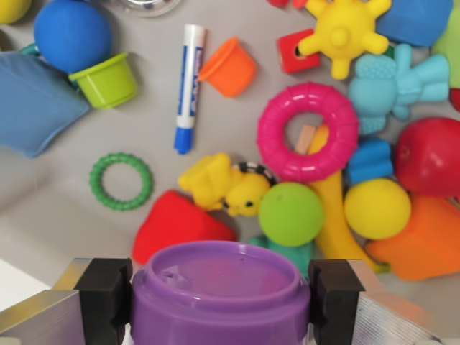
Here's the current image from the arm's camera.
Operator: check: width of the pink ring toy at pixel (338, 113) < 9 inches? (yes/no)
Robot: Yes.
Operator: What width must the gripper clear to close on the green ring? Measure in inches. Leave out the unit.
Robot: 2.5
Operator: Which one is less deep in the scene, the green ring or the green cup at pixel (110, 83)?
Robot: green cup
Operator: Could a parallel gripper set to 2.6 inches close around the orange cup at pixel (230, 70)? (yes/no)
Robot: Yes.
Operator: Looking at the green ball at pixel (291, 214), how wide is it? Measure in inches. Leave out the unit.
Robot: 2.2
